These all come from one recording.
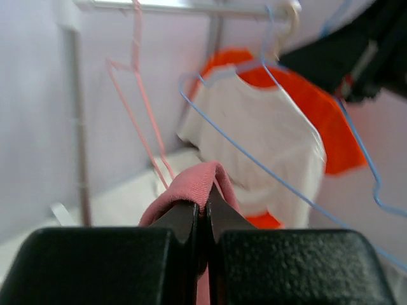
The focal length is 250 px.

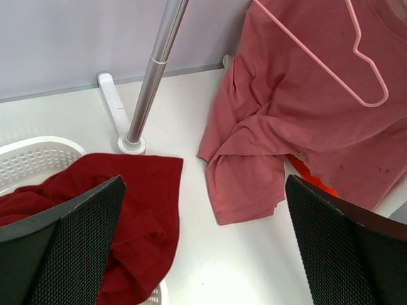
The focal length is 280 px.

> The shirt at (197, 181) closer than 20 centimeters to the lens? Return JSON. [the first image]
{"estimate": true}
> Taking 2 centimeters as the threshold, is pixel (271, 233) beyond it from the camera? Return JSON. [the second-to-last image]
{"estimate": true}
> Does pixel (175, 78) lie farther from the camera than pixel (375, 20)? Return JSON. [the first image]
{"estimate": true}
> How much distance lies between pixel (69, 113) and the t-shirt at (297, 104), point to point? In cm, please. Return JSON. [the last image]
{"estimate_cm": 48.2}
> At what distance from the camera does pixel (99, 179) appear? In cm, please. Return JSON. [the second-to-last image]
{"estimate_cm": 73.8}
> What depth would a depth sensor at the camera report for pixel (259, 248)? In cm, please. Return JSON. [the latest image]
{"estimate_cm": 55.0}
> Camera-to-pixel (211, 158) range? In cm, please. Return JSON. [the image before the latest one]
{"estimate_cm": 84.1}
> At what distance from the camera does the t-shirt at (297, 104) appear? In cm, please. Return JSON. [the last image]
{"estimate_cm": 59.6}
